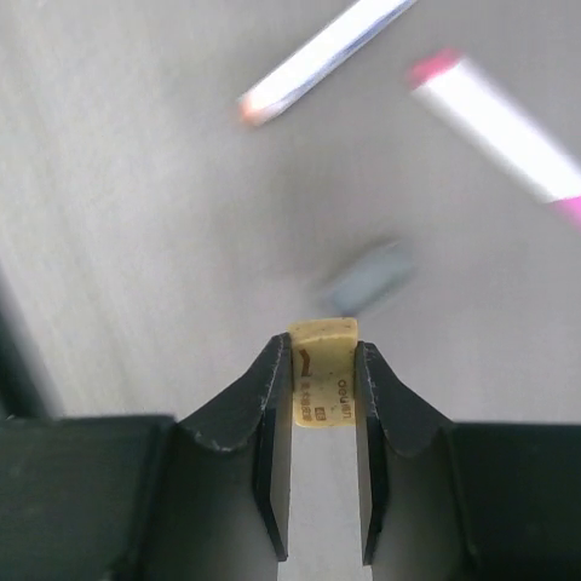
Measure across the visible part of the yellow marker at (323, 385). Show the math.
Physical size ≈ 3.2 cm
Opposite edges: (323, 320), (323, 426)
Size in the image = 426 - 320 = 106 px
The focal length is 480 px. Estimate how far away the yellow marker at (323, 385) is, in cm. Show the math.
Depth = focal length · physical size / size in the image = 480 · 3.2 / 106 = 14.5 cm
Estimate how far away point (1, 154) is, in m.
0.18
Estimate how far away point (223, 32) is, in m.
0.18
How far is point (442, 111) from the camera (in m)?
0.21
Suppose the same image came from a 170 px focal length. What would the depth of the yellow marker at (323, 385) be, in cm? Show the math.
Depth = focal length · physical size / size in the image = 170 · 3.2 / 106 = 5.1 cm
